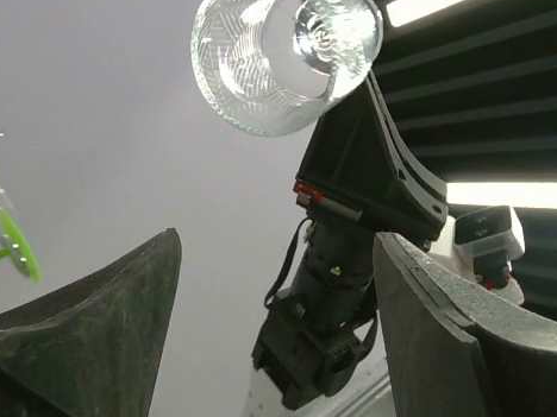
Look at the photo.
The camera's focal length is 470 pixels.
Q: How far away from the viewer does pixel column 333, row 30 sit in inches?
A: 6.9
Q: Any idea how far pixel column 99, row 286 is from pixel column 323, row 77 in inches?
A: 5.2
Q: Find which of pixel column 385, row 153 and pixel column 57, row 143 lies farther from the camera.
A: pixel column 57, row 143
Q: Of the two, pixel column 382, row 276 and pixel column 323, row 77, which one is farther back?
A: pixel column 323, row 77
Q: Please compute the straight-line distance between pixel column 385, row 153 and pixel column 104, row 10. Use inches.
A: 23.6
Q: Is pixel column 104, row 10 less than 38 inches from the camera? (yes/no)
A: yes
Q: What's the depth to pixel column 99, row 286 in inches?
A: 3.9
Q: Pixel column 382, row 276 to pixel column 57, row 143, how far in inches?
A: 26.1
